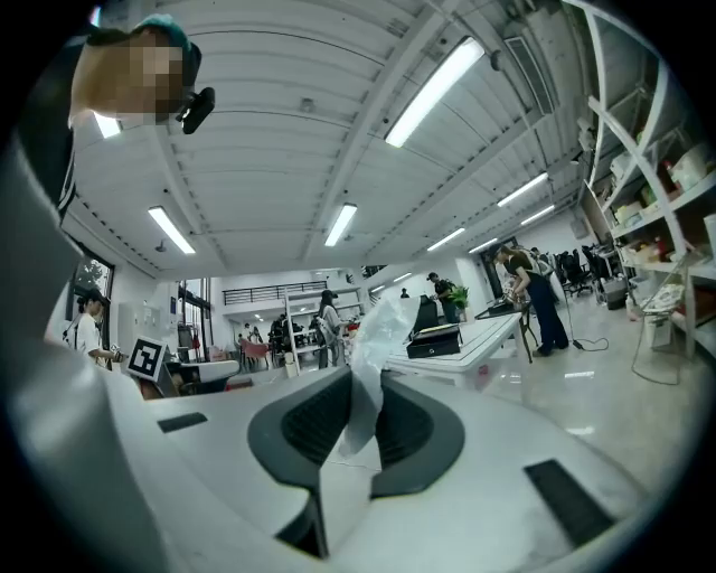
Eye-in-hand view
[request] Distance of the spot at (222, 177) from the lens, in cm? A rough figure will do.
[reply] 158
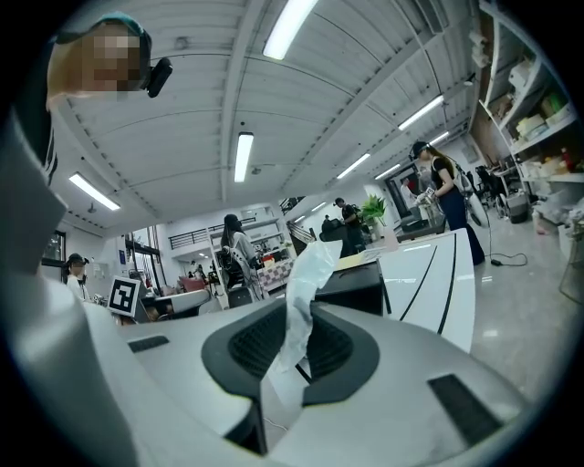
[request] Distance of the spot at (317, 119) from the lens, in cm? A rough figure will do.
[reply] 213
